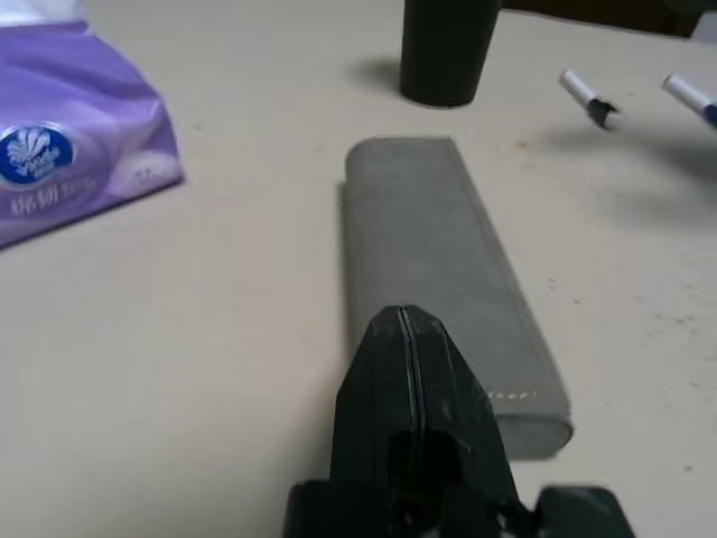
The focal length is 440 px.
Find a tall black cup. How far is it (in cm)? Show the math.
Position in the image: (446, 33)
Opposite edges: (402, 49), (486, 54)
Size in pixels = sqrt((486 - 402)^2 + (54 - 49)^2) = 84 px
True size: about 6.0 cm
Depth = focal length * true size / size in pixels = 440 * 6.0 / 84 = 31.4 cm
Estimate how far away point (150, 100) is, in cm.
19.7
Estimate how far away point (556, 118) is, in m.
0.325
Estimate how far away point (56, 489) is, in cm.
11.8
